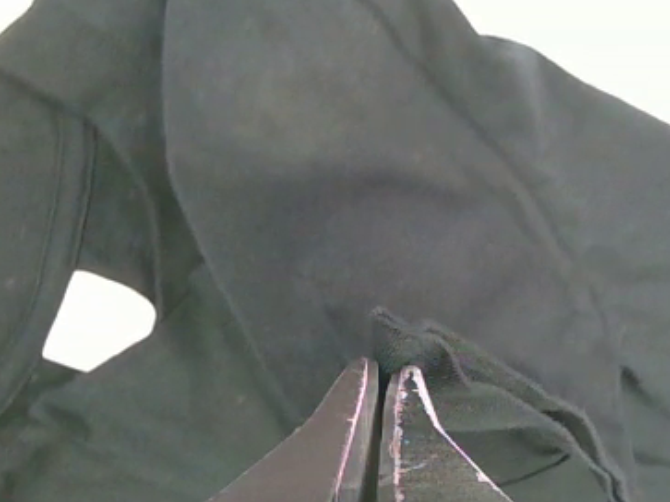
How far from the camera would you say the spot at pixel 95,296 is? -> 25.3 cm
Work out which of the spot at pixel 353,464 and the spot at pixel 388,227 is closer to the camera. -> the spot at pixel 353,464
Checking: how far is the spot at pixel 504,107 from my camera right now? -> 26.4 cm
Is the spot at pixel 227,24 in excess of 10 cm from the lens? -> yes
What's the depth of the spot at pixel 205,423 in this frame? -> 25.6 cm
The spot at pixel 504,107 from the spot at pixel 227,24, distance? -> 10.3 cm
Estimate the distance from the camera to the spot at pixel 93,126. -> 24.6 cm
